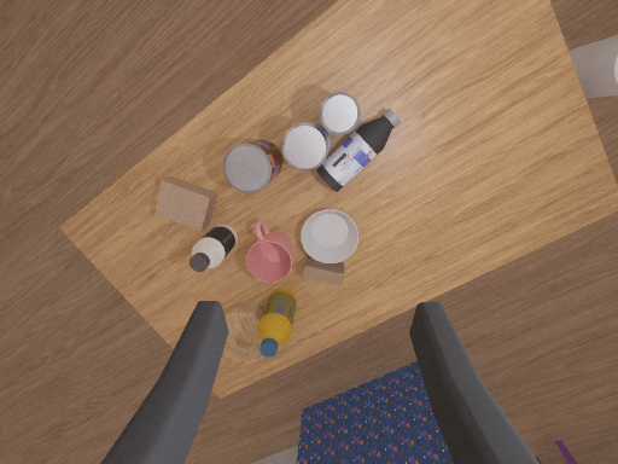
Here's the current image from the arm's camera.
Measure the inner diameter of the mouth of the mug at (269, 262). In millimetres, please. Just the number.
80
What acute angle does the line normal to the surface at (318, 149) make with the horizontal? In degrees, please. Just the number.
90
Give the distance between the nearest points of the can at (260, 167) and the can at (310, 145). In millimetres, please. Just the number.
25
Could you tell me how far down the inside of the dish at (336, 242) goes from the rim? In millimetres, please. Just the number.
34
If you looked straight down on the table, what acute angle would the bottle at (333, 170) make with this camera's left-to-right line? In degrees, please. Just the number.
45
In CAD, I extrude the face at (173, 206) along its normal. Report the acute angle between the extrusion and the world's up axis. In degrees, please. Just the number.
0
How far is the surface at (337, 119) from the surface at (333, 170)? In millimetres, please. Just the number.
113
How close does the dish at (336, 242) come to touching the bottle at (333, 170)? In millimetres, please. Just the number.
31
